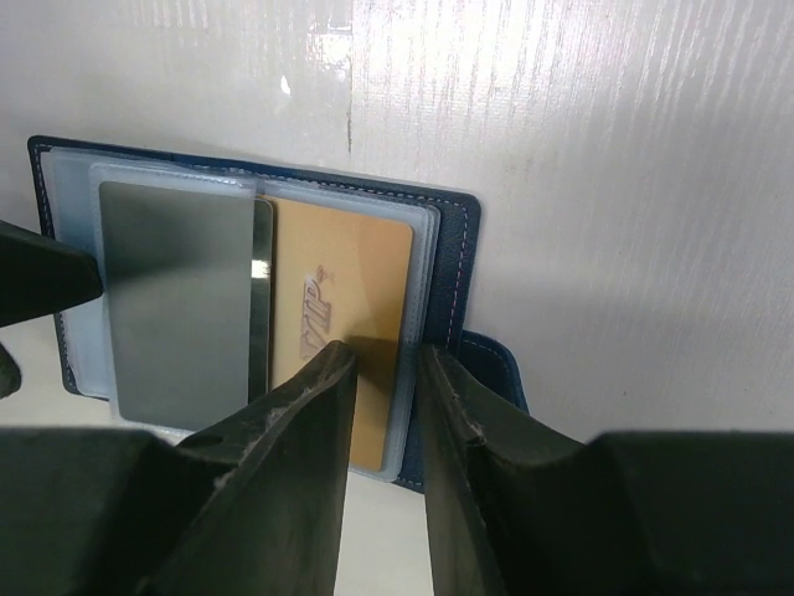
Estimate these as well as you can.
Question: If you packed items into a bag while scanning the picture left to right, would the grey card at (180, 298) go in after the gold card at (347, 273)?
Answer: No

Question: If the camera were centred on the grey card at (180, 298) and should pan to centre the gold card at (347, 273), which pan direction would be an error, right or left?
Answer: Left

